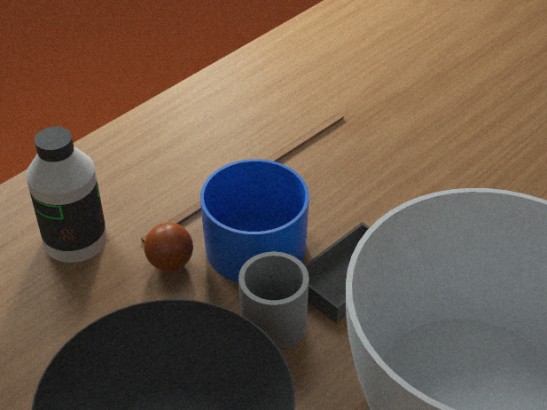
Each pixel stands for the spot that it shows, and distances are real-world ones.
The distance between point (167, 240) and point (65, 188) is 4 inches.
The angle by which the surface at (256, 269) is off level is 90 deg.
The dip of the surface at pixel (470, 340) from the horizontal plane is 0 deg.
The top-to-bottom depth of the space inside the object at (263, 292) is 2 inches.
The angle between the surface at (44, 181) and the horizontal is 57 deg.
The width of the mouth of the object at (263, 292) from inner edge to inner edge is 2 inches.
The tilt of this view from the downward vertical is 46 deg.
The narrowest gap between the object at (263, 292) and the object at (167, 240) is 3 inches.
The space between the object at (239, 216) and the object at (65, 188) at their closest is 4 inches.
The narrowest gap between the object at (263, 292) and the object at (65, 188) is 6 inches.
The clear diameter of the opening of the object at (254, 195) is 3 inches.
